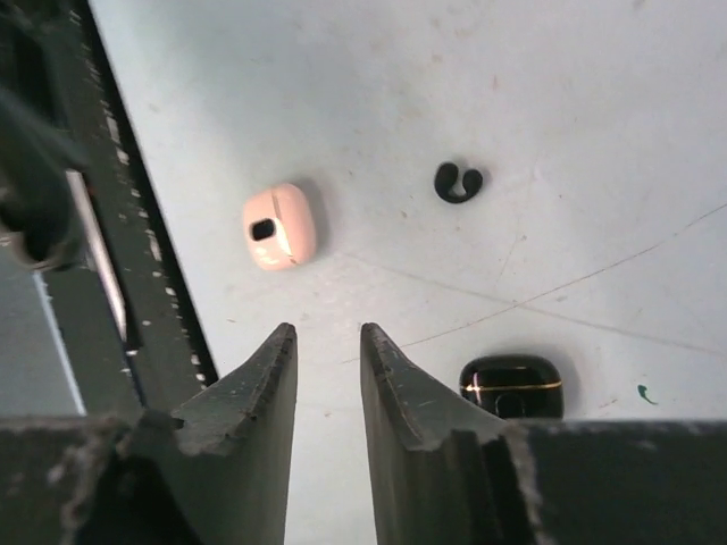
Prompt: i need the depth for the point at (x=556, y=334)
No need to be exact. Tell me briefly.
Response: Close to 28 cm.

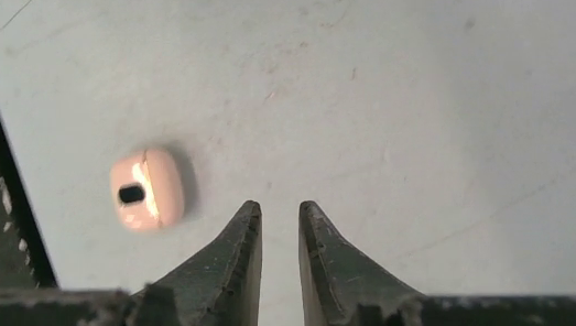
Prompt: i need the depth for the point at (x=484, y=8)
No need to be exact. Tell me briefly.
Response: Close to 29 cm.

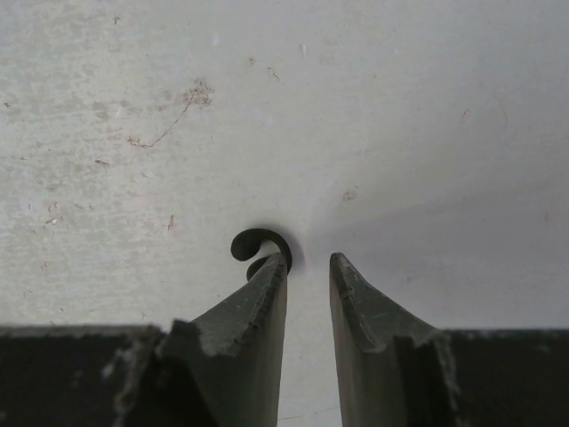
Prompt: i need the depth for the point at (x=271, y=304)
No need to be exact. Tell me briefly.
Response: Close to 11 cm.

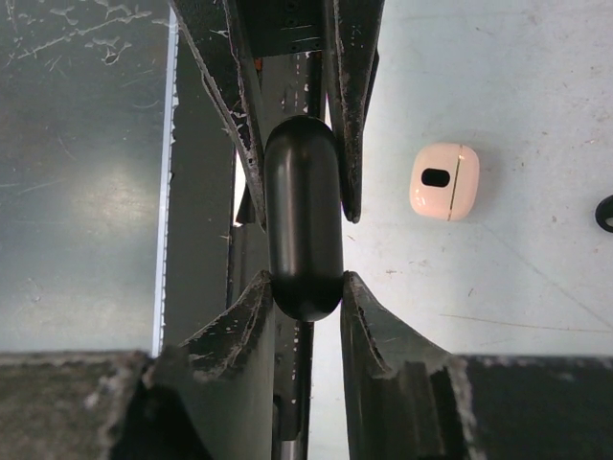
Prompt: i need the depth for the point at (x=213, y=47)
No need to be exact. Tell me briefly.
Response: Close to 12 cm.

